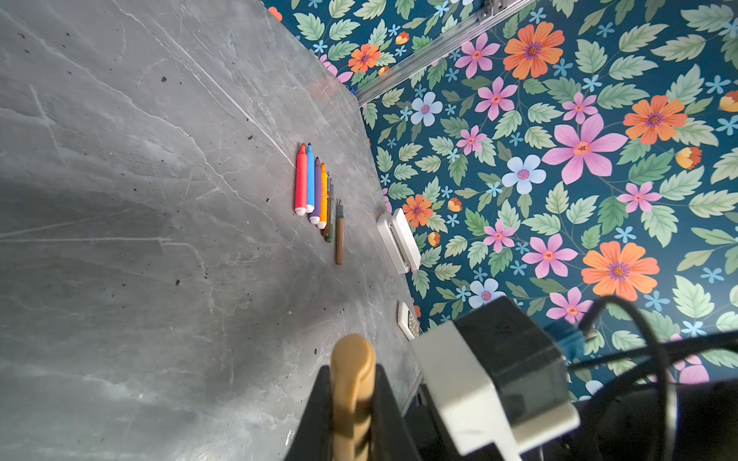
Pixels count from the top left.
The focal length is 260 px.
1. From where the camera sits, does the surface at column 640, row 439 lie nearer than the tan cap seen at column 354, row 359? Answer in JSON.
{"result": false}
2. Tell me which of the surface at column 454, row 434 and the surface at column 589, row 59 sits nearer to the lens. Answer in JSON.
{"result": "surface at column 454, row 434"}
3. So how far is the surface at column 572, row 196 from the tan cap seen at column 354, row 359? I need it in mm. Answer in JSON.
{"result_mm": 721}
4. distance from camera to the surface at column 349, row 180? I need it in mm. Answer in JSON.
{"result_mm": 553}
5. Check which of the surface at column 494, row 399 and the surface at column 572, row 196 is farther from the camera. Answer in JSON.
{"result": "surface at column 572, row 196"}
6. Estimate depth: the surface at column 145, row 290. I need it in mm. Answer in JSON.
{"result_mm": 188}
